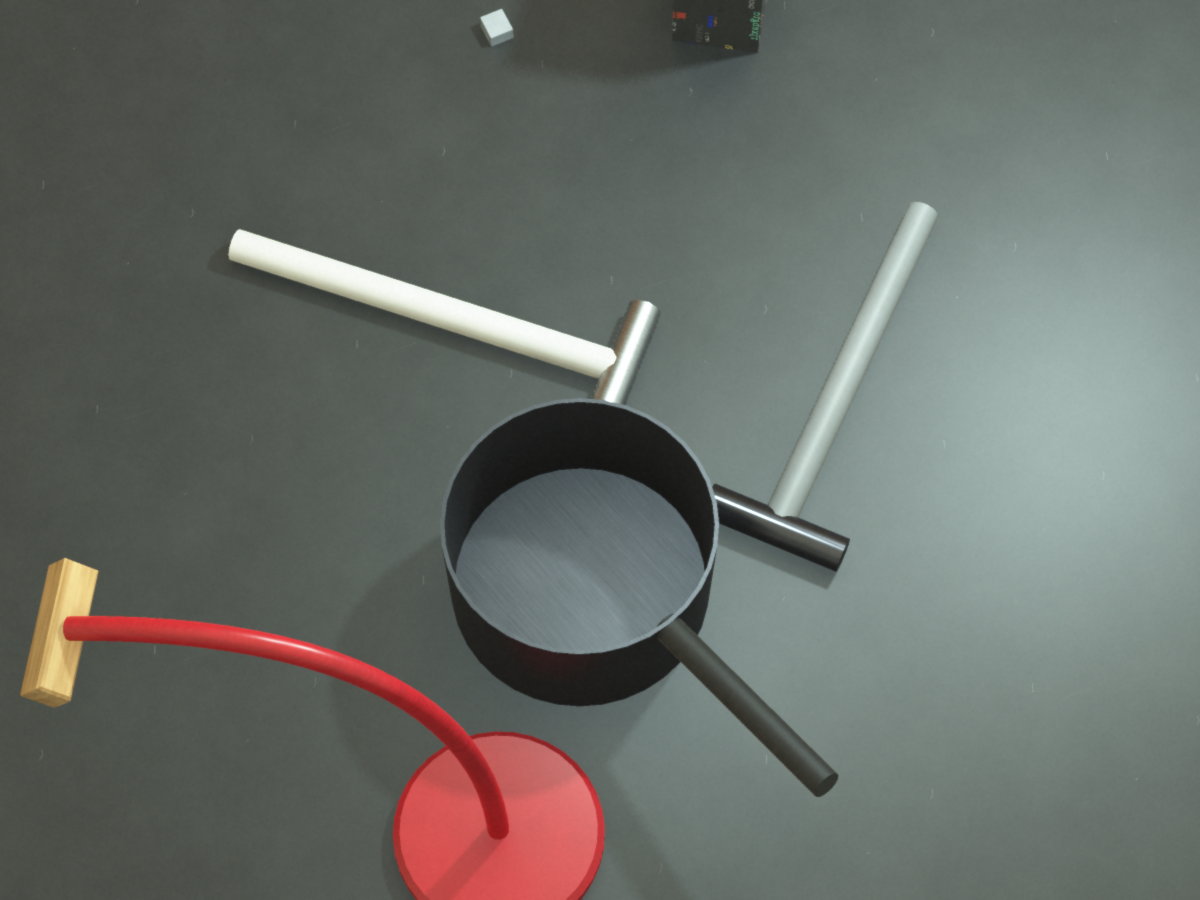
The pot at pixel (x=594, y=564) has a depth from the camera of 2.36m.
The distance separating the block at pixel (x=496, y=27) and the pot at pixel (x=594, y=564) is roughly 0.47m.
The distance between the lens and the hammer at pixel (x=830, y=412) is 2.39m.
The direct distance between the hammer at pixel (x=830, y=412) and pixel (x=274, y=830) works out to 0.52m.
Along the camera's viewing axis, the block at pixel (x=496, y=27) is 2.54m out.
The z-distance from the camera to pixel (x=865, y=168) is 2.50m.
